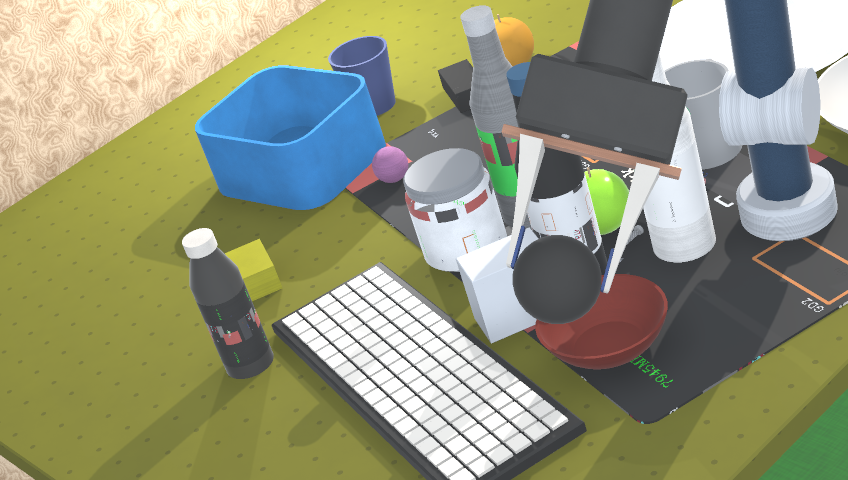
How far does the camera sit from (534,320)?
150.3cm

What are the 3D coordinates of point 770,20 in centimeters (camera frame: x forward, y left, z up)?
(140.9, -30.0, 19.0)

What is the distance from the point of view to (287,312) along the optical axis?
1.64m

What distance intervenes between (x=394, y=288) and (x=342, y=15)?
69.2 cm

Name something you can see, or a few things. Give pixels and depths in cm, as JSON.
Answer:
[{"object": "ball", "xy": [390, 164], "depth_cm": 175.8}, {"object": "jar", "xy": [452, 206], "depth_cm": 156.1}]

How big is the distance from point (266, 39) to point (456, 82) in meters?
0.40

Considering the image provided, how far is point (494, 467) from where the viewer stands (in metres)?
1.34

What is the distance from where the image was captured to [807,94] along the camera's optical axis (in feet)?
4.74

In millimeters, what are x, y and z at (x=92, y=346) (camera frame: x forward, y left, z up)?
(1682, 343, -110)

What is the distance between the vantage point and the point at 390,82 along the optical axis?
6.292 feet

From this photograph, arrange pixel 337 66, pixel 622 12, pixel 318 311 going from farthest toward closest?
pixel 337 66
pixel 318 311
pixel 622 12

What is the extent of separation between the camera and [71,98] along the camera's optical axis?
2007 mm

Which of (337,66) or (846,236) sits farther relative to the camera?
(337,66)

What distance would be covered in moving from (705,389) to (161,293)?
63.4 cm

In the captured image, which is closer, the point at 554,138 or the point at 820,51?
the point at 554,138

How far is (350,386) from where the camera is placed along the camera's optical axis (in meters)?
1.49

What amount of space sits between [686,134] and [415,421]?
1.158ft

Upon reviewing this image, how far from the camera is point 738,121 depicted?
57.34 inches
